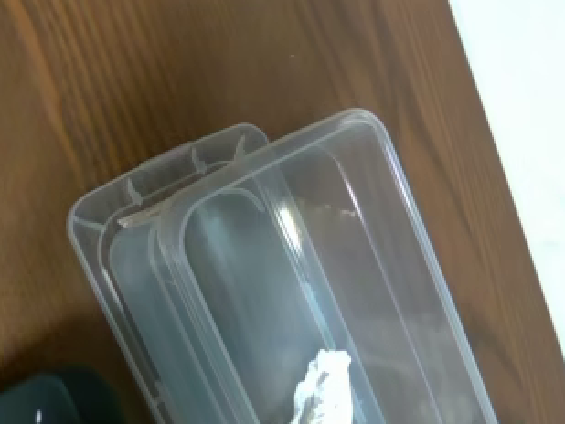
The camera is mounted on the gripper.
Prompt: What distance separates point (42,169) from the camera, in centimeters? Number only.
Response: 30.1

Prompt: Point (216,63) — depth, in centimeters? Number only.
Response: 37.8

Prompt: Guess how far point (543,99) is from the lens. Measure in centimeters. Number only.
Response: 50.5

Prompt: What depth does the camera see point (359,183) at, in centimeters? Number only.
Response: 32.3

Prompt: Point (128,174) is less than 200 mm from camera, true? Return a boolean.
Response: False

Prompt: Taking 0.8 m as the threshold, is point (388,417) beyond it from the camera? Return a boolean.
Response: False

